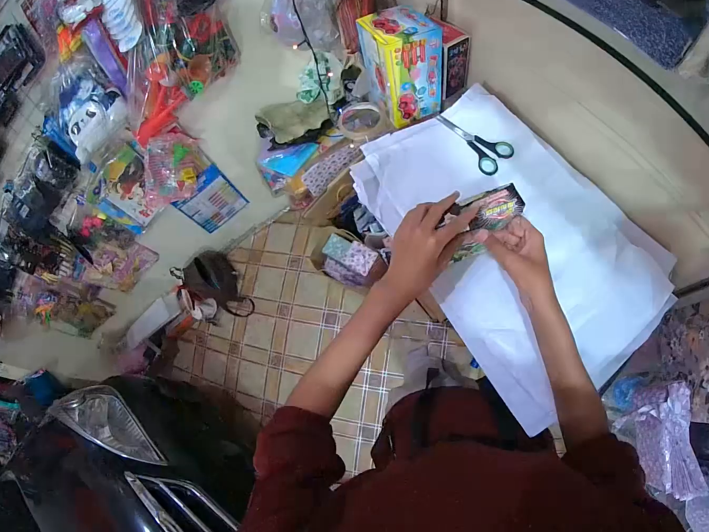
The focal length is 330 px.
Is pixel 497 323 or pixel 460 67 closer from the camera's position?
pixel 497 323

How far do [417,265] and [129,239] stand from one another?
1.382 m

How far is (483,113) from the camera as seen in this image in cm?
50.5

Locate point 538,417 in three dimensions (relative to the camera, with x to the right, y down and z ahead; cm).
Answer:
(25.2, 22.1, 37.0)

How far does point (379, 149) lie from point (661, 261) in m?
0.499

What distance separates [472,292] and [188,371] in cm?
165.4

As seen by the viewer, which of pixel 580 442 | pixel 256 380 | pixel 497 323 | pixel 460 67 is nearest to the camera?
pixel 580 442

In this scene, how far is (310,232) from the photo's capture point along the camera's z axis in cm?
172.9

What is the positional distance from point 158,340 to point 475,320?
176.8 cm

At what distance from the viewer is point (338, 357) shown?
39.0 cm

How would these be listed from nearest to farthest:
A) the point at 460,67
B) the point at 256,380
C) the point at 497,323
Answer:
1. the point at 497,323
2. the point at 460,67
3. the point at 256,380

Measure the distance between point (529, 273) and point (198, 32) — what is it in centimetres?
93.9

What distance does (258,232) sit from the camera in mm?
1748

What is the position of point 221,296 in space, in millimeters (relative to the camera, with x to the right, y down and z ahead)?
(-724, 162, 1635)

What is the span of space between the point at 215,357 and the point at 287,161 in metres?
1.090

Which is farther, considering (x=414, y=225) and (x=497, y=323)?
(x=497, y=323)

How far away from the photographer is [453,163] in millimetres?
515

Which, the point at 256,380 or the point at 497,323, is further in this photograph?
the point at 256,380

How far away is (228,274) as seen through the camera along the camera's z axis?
1.661 metres

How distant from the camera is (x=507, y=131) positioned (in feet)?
1.594

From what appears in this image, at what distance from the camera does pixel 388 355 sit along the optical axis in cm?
140.6

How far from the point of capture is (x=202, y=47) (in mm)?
661

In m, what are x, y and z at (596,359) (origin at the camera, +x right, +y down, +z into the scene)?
(0.349, 0.144, 0.364)
